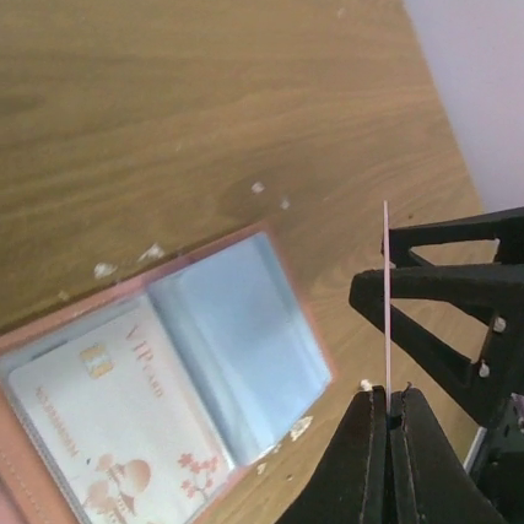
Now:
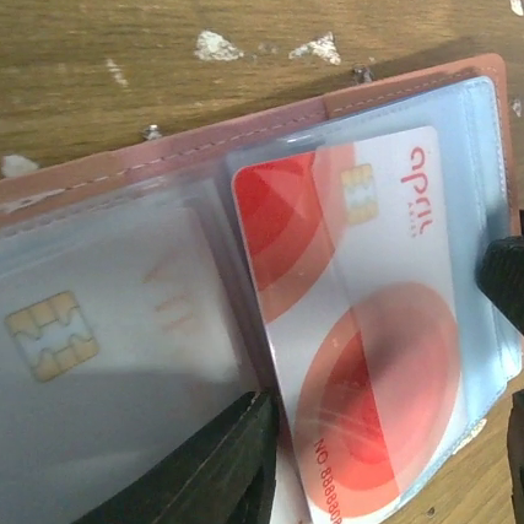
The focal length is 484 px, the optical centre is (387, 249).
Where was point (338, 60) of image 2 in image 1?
[162, 254]
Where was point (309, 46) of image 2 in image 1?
[146, 253]
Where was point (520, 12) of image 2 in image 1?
[260, 190]
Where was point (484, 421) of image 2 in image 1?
[310, 417]
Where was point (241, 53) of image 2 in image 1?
[114, 268]
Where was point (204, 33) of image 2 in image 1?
[97, 266]
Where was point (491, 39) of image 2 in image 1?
[246, 210]
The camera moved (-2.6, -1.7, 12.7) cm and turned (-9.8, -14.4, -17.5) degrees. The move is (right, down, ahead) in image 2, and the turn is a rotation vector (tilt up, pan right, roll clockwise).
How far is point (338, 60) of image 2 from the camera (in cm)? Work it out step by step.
Match in image 1: (162, 254)
Lens distortion: small
With the camera's turn undone = (162, 254) rotated by (9.8, 14.4, 17.5) degrees = (313, 127)
Parallax in y = 127 - 60 = 67 px
Pixels from centre = 127 - 249 = -122 px
Depth = (focal length * move down - pixels from centre * move ahead) / parallax = (484 * (-1.7) - (-122) * 12.7) / 67 = (-822.8 - (-1549.4)) / 67 = 726.6 / 67 = 10.8 cm
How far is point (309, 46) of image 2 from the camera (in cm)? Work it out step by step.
Match in image 1: (146, 253)
Lens distortion: small
With the camera's turn undone = (146, 253) rotated by (9.8, 14.4, 17.5) degrees = (299, 123)
Parallax in y = 123 - 46 = 77 px
Pixels from centre = 123 - 249 = -126 px
Depth = (focal length * move down - pixels from centre * move ahead) / parallax = (484 * (-1.7) - (-126) * 12.7) / 77 = (-822.8 - (-1600.2)) / 77 = 777.4 / 77 = 10.1 cm
